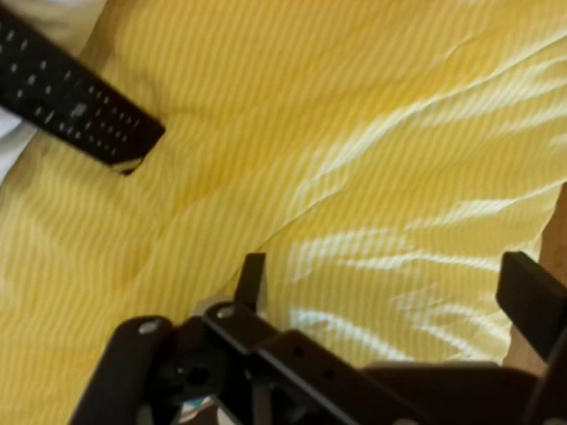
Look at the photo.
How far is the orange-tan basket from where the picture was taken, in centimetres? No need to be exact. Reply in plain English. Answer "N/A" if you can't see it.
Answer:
N/A
